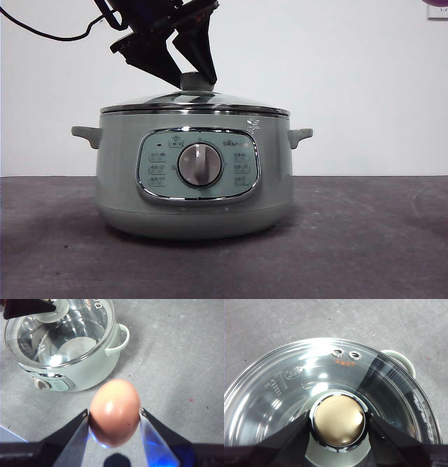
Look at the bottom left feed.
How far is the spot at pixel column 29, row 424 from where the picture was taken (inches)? 15.5 inches
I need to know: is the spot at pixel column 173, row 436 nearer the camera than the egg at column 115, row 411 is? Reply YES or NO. YES
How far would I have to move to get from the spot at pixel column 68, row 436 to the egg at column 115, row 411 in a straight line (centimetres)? 3.8 centimetres
